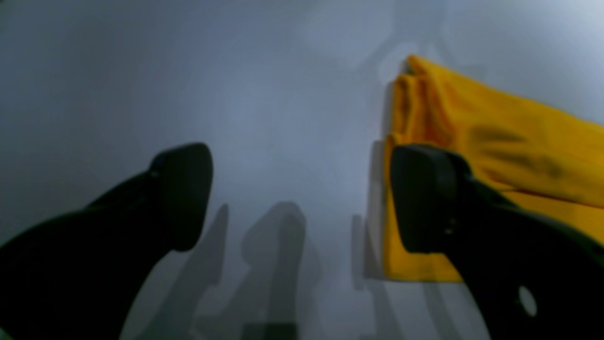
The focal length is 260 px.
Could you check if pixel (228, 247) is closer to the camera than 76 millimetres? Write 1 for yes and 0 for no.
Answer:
0
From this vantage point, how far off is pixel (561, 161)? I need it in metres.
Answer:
0.197 metres
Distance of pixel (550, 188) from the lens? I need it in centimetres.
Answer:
20.0 centimetres
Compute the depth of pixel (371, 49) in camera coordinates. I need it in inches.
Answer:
8.6 inches
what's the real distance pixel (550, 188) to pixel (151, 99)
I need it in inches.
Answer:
12.0 inches
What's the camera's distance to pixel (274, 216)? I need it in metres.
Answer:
0.174 metres
